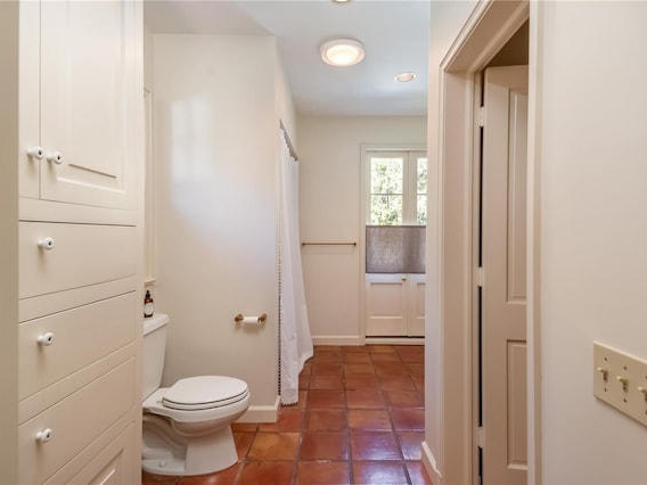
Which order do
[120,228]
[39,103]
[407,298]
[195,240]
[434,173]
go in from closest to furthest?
[39,103] < [120,228] < [434,173] < [195,240] < [407,298]

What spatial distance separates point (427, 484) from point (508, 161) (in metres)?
1.59

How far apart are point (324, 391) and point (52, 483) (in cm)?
216

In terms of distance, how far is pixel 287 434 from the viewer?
2.16 meters

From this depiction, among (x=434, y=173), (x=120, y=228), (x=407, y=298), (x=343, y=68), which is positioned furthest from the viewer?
(x=407, y=298)

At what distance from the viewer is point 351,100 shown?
338cm

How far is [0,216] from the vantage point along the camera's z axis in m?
0.48

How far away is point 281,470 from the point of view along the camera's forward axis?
5.97 feet

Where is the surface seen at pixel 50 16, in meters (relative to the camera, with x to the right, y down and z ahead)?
(-0.59, -0.49, 0.76)

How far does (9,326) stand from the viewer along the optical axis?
0.50 m

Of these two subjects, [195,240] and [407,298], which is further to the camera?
[407,298]

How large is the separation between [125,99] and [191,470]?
1.77 metres

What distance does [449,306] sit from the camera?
1528 mm

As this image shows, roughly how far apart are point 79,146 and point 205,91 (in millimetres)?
1648

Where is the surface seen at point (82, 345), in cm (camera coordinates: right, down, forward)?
(-59, 25, 86)

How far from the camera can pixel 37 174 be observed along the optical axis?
74 centimetres

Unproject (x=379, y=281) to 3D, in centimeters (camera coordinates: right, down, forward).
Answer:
(64, 44, 387)

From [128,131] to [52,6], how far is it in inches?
12.9

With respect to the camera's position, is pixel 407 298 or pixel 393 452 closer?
pixel 393 452

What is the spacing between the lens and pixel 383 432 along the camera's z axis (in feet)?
7.11

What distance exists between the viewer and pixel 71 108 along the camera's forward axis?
821 mm

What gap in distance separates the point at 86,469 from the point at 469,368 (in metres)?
1.40

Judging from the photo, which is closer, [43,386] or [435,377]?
[43,386]
